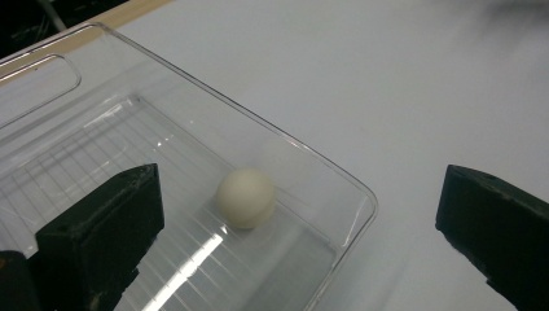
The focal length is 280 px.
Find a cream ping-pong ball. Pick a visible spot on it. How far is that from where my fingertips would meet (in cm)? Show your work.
Where the fingertips would meet: pixel (300, 171), depth ≈ 11.2 cm
Cream ping-pong ball: pixel (245, 197), depth ≈ 17.9 cm
Forward = object depth − fingertip depth = 17.9 − 11.2 = 6.7 cm
Right of the fingertips ≈ -2.8 cm
Down from the fingertips ≈ 2.0 cm
Total distance = √(forward² + right² + down²) = √(6.7² + (-2.8)² + 2.0²) = 7.5 cm
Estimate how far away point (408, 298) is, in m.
0.175
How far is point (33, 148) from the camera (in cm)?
25.0
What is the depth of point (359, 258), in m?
0.191
